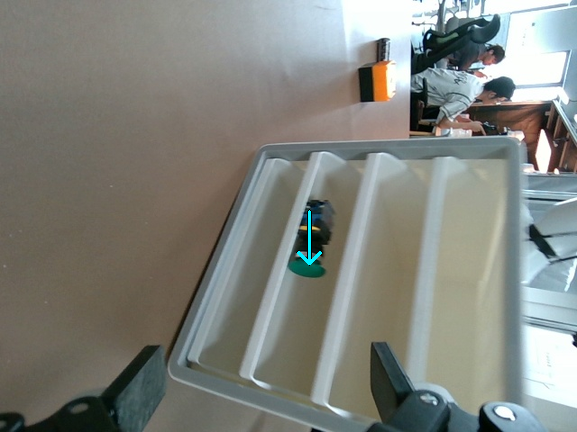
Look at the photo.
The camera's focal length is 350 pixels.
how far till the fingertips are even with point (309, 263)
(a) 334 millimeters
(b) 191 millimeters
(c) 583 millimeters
b
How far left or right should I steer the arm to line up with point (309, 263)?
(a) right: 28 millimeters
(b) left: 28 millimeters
a
